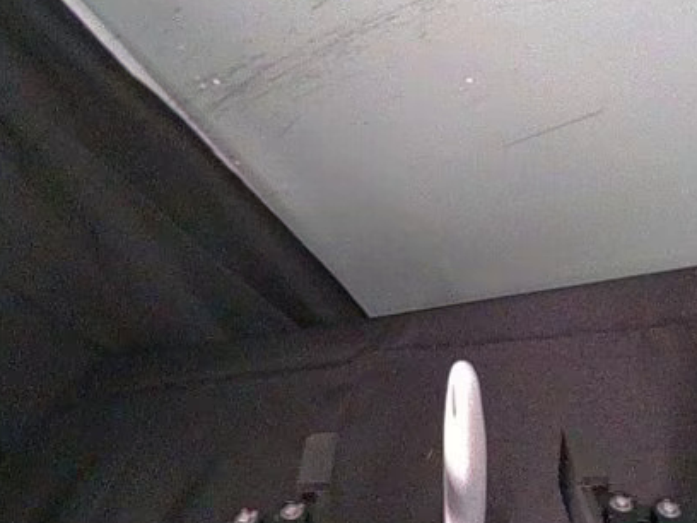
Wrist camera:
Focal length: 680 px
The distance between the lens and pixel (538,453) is fourteen inches.
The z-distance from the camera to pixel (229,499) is twenty-one inches.
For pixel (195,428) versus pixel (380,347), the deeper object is pixel (195,428).
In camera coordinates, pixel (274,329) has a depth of forty-two inches.
